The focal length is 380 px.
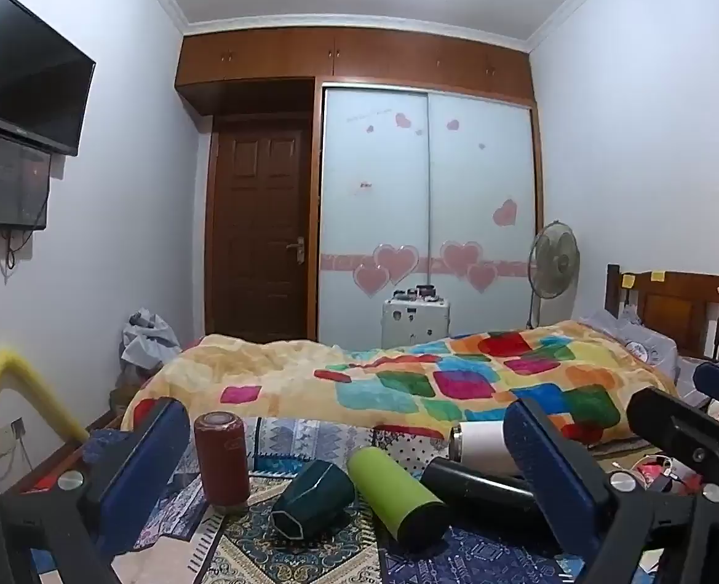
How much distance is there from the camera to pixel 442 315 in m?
2.001

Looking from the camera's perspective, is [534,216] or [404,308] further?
[534,216]

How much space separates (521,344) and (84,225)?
186.4 cm

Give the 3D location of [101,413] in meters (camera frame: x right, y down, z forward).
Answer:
(-1.229, 0.584, 1.437)

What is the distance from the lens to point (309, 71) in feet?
7.124

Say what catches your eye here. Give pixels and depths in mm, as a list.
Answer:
- lime-green tumbler (396, 496): 363 mm
- dark green faceted ceramic cup (312, 499): 359 mm

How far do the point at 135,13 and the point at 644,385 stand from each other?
2812mm

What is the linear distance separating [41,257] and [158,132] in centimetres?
131.4

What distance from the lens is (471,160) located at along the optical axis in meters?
2.318

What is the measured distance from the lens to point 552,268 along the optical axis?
186.3 centimetres

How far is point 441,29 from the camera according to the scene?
7.098 ft

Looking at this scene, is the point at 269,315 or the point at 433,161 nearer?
the point at 433,161

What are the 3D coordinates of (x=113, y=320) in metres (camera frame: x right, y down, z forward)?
(-1.244, 0.145, 1.623)

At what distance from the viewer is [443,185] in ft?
7.632

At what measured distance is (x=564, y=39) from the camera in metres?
1.745

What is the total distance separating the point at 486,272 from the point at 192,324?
2251 millimetres

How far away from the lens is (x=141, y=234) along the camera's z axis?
1.934 meters

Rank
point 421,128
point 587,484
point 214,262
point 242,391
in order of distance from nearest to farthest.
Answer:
point 587,484
point 242,391
point 421,128
point 214,262
